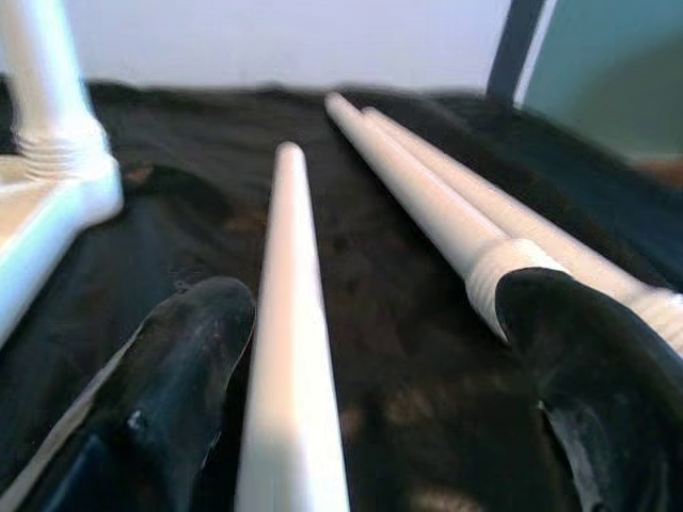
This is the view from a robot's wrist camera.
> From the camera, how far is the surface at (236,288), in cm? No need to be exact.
10 cm.
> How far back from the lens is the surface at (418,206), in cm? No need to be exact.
It's about 27 cm away.
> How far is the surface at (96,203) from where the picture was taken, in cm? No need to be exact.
Somewhere near 27 cm.
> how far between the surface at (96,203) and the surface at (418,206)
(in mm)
Somewhere around 204 mm.
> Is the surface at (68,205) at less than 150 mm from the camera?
no
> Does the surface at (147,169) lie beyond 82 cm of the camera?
no
